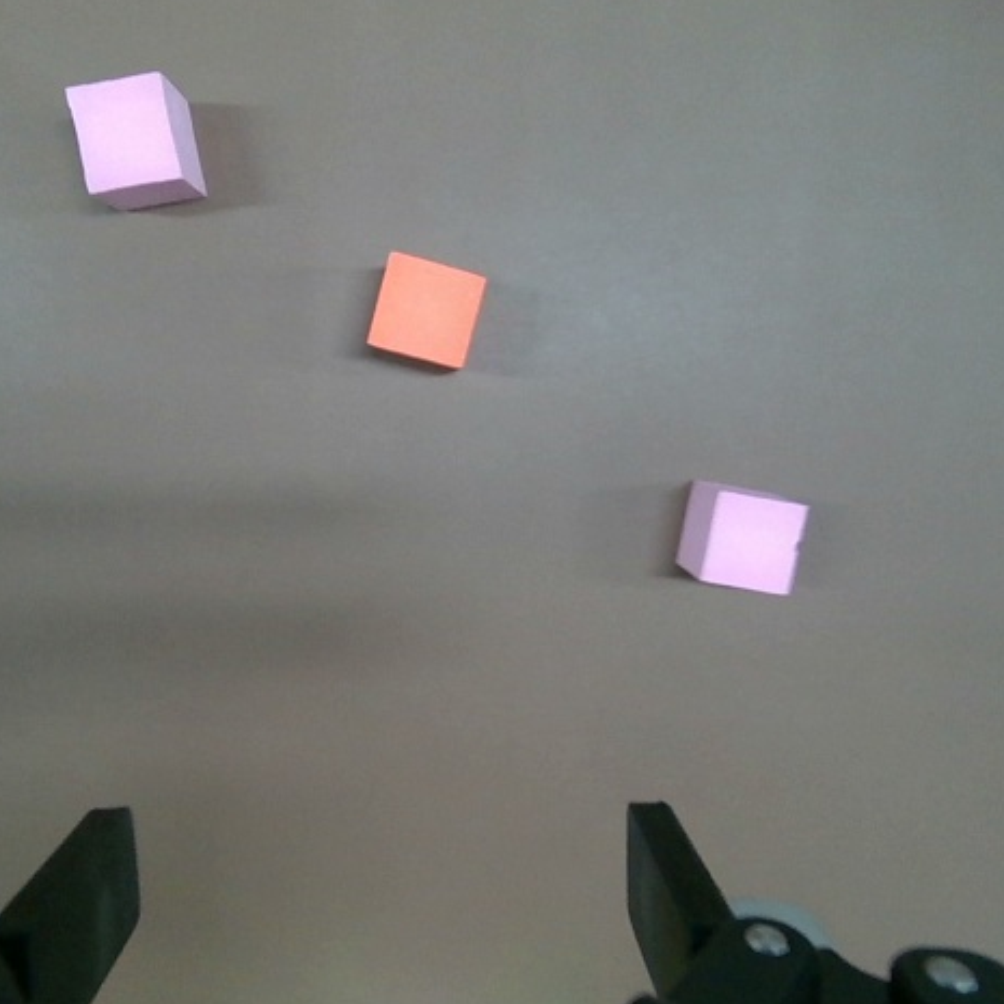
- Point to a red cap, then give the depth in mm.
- I can't answer that: there isn't a red cap in the photo.
- What's the minimum gripper opening that fits around the pink block near 741,536?
- about 78 millimeters
